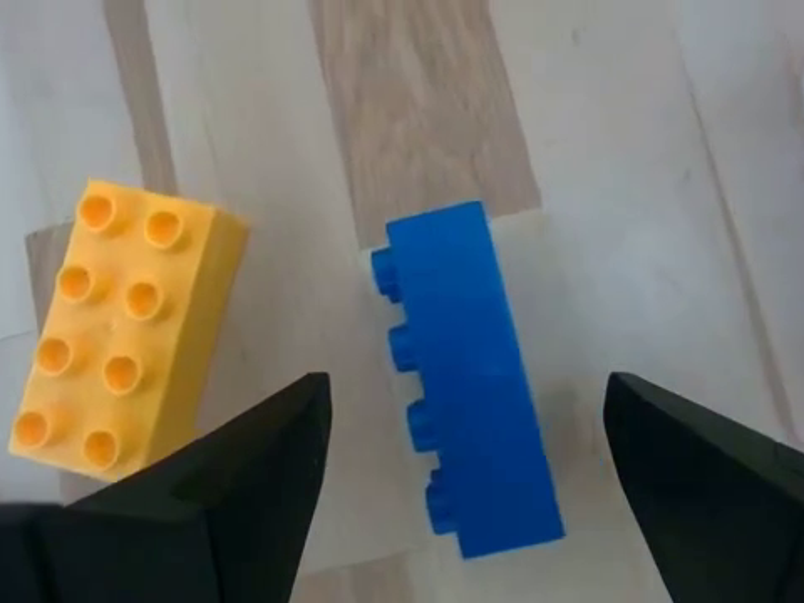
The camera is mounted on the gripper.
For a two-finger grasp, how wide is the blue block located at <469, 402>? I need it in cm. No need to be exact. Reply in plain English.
roughly 2 cm
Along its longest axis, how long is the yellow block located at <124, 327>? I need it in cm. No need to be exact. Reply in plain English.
About 6 cm.
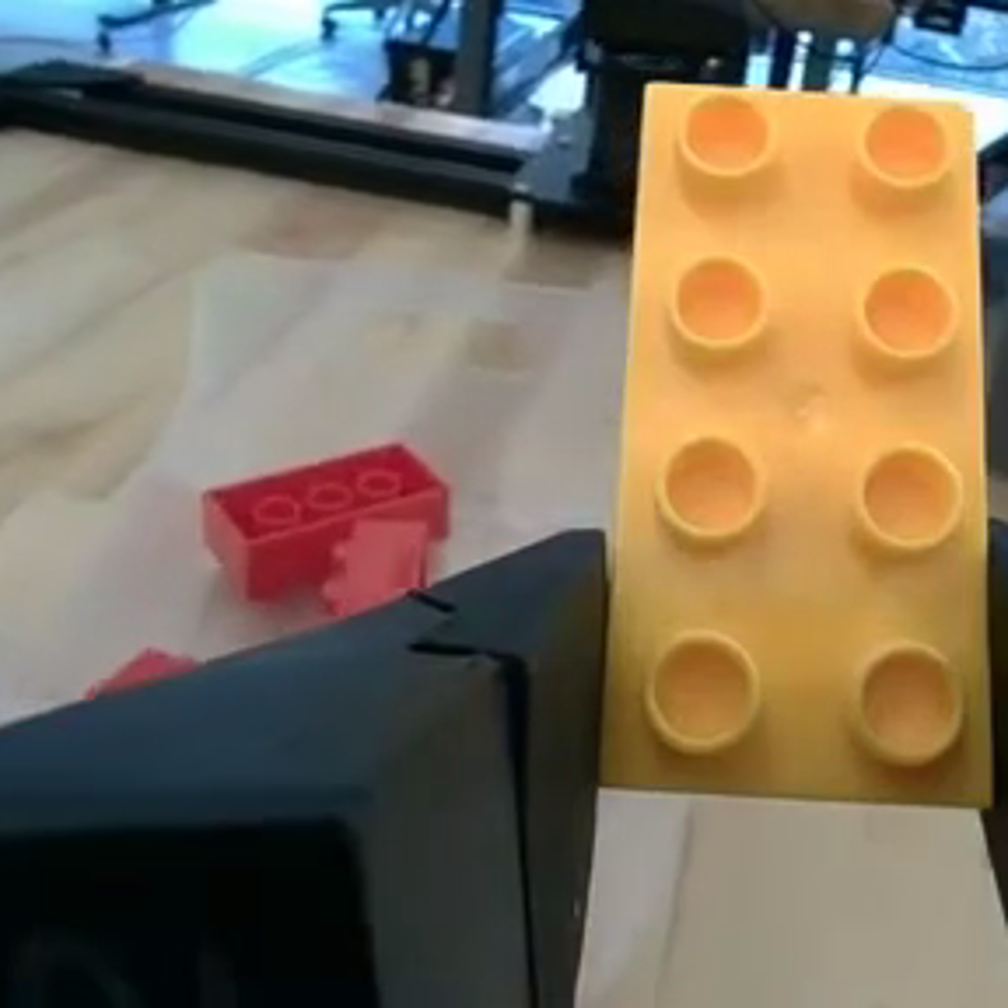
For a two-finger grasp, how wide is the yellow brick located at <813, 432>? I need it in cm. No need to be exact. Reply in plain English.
roughly 3 cm
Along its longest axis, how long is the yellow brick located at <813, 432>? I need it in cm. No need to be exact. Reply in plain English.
About 6 cm.
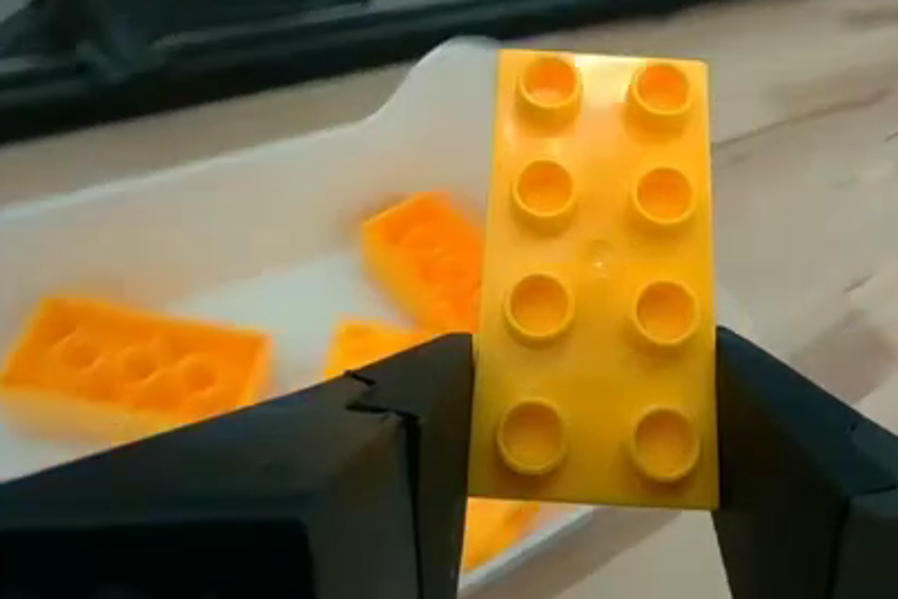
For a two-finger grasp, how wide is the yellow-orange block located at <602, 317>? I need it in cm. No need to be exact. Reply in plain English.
roughly 3 cm
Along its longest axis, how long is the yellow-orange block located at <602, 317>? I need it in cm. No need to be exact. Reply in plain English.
About 6 cm.
